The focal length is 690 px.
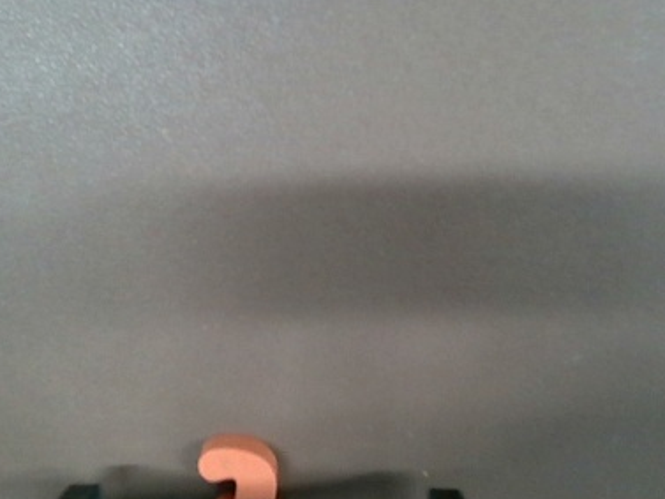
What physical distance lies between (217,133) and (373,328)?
55 millimetres

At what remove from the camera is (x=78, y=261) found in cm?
14.9

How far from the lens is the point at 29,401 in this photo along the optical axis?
0.15 metres

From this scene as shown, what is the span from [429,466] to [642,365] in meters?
0.05

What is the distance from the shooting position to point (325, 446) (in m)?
0.16

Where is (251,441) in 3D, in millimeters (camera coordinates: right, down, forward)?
(-19, 44, 155)

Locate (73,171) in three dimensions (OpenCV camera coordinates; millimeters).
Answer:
(-56, -17, 146)

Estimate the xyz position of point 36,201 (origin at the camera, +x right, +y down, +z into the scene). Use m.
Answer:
(-0.065, -0.010, 0.147)

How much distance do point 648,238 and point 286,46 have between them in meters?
0.09

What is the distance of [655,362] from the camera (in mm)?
157

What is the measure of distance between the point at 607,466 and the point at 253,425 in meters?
0.08

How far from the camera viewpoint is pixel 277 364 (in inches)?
6.07

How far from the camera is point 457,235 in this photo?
151 millimetres

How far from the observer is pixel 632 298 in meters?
0.15

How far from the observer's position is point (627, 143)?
0.488 ft

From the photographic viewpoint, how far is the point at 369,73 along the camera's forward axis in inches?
5.70

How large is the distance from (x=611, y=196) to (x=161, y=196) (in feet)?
0.32

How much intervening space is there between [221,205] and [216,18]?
39 millimetres
